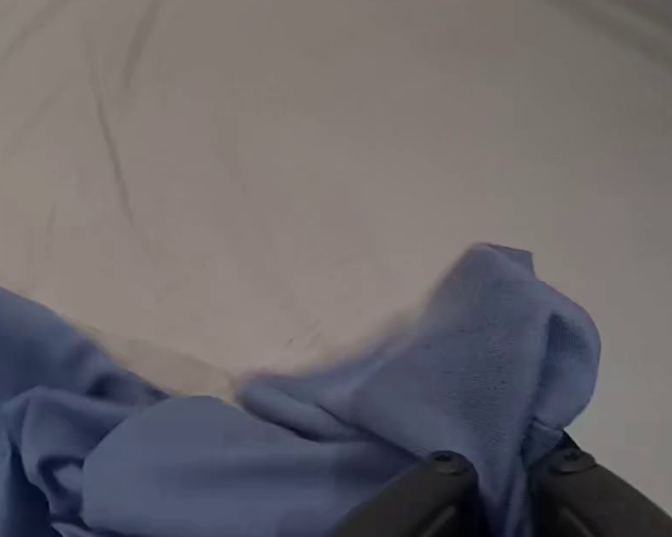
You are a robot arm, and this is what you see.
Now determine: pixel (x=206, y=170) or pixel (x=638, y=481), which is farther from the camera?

pixel (x=206, y=170)

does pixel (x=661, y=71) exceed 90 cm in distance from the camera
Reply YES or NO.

NO

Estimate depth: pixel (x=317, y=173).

39.7 cm

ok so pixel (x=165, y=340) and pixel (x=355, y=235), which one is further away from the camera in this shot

pixel (x=355, y=235)

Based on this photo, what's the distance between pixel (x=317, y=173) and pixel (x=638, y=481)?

34.1 cm

